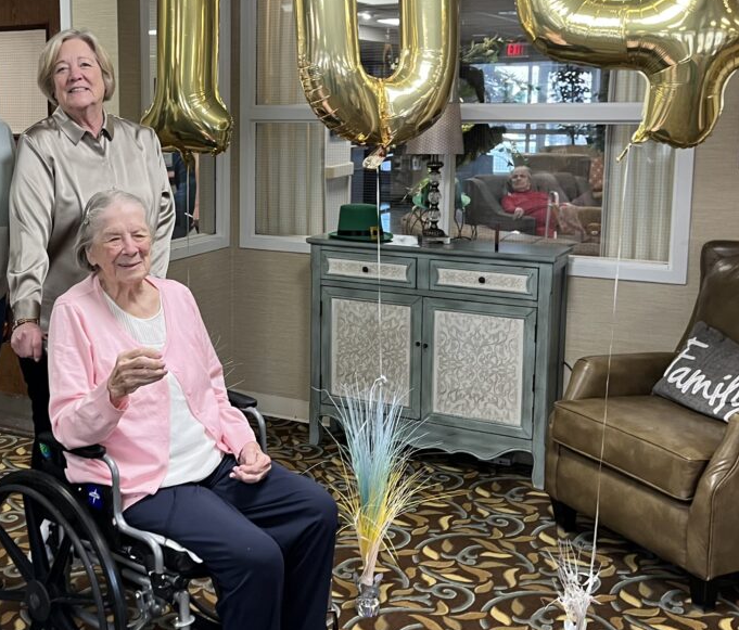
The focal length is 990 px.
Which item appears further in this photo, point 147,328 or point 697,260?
point 697,260

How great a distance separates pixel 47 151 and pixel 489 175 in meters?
2.09

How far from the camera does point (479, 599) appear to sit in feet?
9.68

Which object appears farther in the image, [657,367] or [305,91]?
[657,367]

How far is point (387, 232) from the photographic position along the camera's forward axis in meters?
4.14

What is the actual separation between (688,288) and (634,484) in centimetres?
96

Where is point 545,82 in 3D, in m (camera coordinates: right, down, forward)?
(0.68, -0.91, 3.87)

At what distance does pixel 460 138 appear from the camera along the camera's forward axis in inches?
149

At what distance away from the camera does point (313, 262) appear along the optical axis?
403 centimetres

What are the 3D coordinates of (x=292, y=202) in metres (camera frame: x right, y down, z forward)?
(-0.35, -0.51, 4.48)

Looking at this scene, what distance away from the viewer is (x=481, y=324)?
374cm

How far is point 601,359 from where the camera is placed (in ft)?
11.2

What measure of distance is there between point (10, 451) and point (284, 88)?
194cm

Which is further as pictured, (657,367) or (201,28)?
(657,367)

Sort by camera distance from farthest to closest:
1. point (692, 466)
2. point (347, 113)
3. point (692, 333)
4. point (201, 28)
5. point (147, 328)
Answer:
point (692, 333), point (692, 466), point (147, 328), point (201, 28), point (347, 113)

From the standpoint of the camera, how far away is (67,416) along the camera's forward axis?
207 centimetres

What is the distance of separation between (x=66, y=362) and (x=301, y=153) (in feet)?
8.09

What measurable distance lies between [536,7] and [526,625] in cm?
196

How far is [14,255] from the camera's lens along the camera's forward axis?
7.92 ft

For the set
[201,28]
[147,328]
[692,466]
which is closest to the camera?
[201,28]

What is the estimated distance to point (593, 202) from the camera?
3.90 meters

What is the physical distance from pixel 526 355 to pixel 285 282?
1273mm

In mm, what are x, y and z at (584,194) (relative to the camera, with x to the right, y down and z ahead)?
(836, -472, 3914)
